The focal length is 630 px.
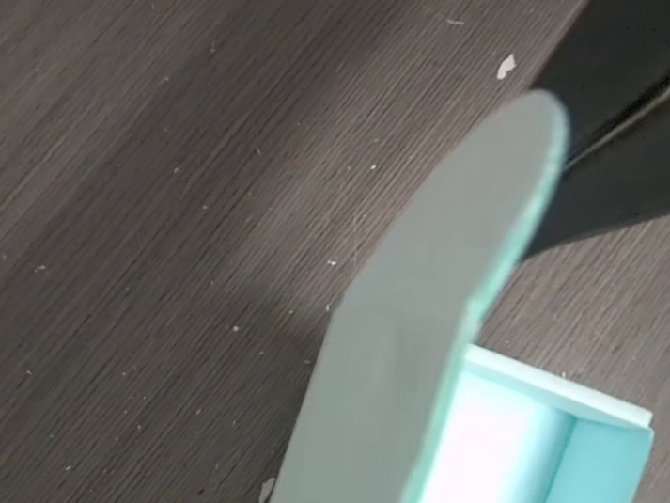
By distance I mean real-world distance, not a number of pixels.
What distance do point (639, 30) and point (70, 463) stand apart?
224 mm

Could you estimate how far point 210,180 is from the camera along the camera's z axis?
0.273m

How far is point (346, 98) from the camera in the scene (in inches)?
11.66

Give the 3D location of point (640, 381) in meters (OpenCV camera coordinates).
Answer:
(0.133, 0.056, 0.297)

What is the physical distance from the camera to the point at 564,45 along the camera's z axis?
0.105m

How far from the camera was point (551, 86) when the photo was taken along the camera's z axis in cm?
10.6

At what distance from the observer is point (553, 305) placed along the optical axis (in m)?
0.296

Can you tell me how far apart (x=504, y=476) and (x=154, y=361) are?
14.8 centimetres

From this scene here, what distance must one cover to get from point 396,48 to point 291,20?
0.159ft

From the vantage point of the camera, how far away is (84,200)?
0.258 m

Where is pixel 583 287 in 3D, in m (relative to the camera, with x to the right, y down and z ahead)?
(0.108, 0.017, 0.301)

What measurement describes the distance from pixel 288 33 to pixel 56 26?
0.330ft

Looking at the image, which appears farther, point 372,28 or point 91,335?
point 372,28

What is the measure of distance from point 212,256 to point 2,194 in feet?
0.296

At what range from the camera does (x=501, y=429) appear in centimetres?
25.9

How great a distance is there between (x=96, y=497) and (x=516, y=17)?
0.901ft

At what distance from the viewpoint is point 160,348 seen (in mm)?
251

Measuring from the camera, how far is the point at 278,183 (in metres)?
0.280

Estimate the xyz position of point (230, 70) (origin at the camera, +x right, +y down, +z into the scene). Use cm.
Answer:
(-4.7, -7.2, 28.7)
